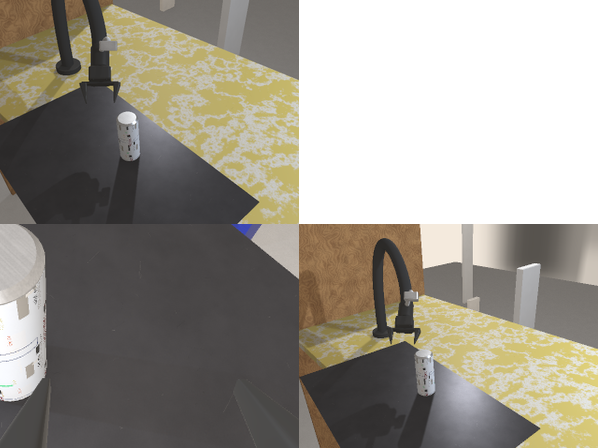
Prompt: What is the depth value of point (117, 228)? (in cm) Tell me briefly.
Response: Estimated at 35.9 centimeters.

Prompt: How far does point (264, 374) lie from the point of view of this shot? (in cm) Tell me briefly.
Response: 31.4 centimeters, roughly.

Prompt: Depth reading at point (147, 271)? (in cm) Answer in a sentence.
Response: I'd estimate 33.9 centimeters.

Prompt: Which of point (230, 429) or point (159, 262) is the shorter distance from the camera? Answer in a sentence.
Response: Point (230, 429) is in front.

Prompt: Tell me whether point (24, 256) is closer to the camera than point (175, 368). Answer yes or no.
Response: yes

